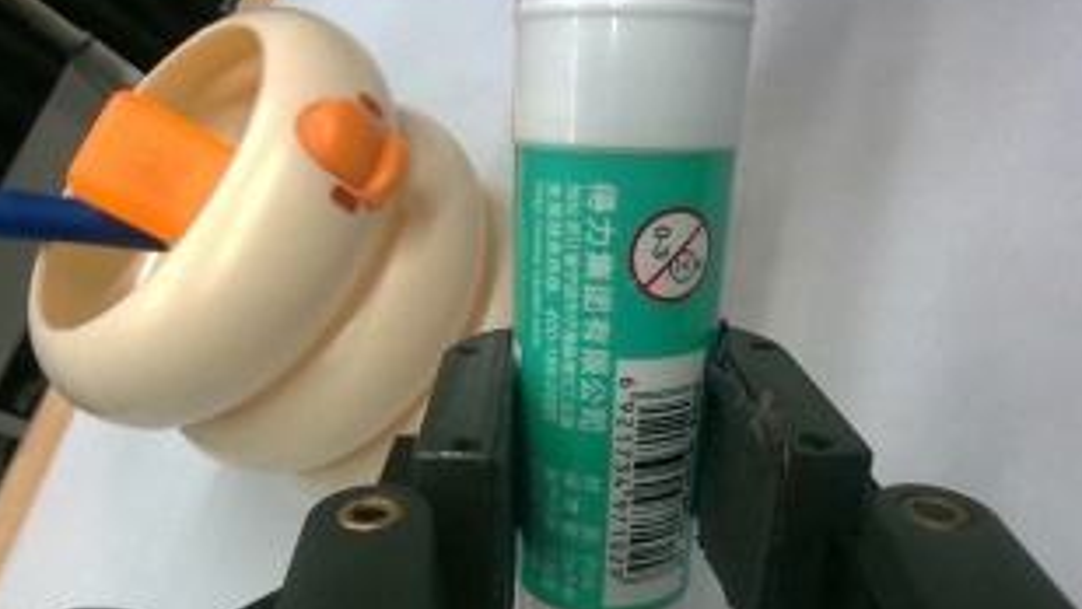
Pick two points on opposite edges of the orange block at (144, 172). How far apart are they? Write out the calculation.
Physical span: about 2.7 cm
Edges: (117, 220), (178, 113)
Apparent span = sqrt((178 - 117)^2 + (220 - 113)^2) = 123 px
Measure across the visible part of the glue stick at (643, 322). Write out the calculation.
Physical span: about 2.4 cm
Edges: (515, 318), (715, 325)
Apparent span = sqrt((715 - 515)^2 + (325 - 318)^2) = 200 px
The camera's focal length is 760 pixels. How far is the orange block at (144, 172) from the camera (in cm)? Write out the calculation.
Distance = focal length * physical span / apparent span = 760 * 2.7 / 123 = 16.7 cm
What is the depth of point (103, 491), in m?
0.320
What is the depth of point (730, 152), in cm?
8.5
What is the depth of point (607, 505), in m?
0.093
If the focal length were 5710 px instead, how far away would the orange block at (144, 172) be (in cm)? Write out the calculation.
Distance = focal length * physical span / apparent span = 5710 * 2.7 / 123 = 125.3 cm
